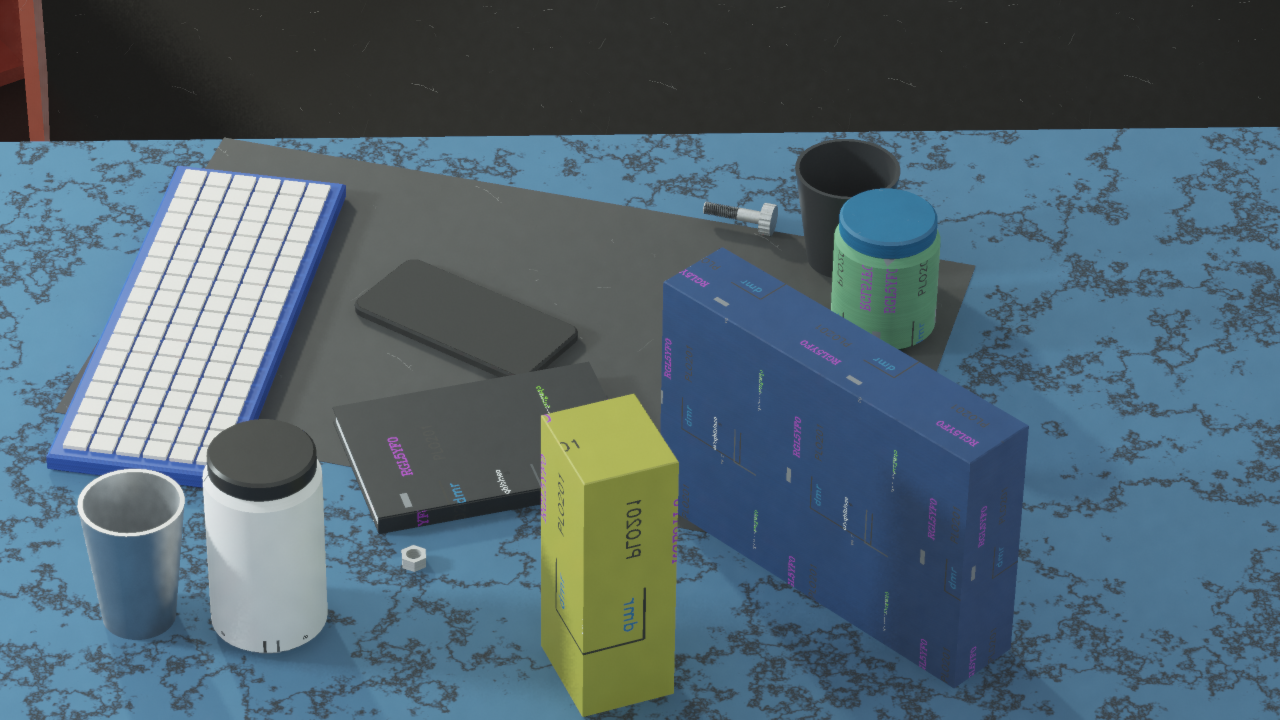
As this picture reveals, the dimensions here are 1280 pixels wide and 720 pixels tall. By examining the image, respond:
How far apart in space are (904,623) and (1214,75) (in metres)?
1.866

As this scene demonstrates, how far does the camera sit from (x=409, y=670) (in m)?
2.968

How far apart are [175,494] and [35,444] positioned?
22.4cm

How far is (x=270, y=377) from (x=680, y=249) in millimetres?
340

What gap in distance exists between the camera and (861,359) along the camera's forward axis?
2928mm

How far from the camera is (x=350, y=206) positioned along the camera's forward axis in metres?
3.384

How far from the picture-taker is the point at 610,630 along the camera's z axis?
2896mm

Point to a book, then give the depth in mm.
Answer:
(457, 445), 3134 mm

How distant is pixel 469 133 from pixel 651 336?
1.388m

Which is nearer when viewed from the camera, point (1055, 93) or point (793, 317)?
point (793, 317)

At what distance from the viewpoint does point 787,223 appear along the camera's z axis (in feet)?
11.070

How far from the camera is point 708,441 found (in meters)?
3.035

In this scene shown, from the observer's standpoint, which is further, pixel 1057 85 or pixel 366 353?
pixel 1057 85

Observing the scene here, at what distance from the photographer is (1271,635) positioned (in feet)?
9.863

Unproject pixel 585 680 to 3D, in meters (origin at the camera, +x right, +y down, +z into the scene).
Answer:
(-0.035, 0.207, 2.914)

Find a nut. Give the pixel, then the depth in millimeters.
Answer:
(412,562), 3043 millimeters

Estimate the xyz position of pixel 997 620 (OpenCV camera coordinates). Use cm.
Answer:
(23.4, 17.1, 296.0)

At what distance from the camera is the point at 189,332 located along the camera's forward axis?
3.229m
